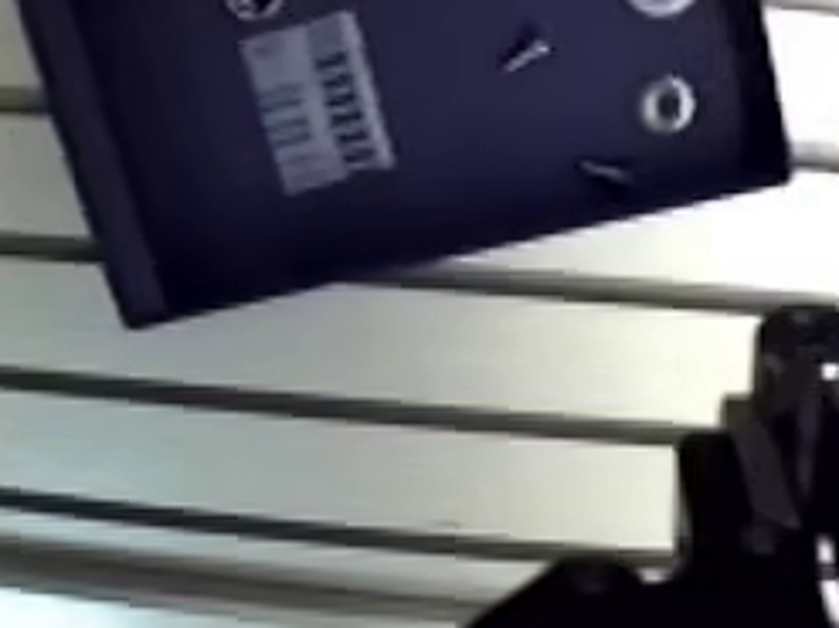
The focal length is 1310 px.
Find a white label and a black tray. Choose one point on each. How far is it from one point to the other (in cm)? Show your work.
White label: pixel (320, 100), depth ≈ 38.8 cm
Black tray: pixel (463, 191), depth ≈ 39.9 cm
Gap in the image plane ≈ 5.1 cm
Depth gap = 39.9 - 38.8 = 1.1 cm
Distance = sqrt(gap in the image plane^2 + depth gap^2) = sqrt(5.1^2 + 1.1^2) = 5.2 cm
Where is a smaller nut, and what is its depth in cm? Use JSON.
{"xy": [667, 106], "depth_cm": 38.9}
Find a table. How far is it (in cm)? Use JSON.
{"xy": [497, 426], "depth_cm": 44.1}
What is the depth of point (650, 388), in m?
0.431
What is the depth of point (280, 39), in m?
0.381
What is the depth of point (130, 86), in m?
0.385
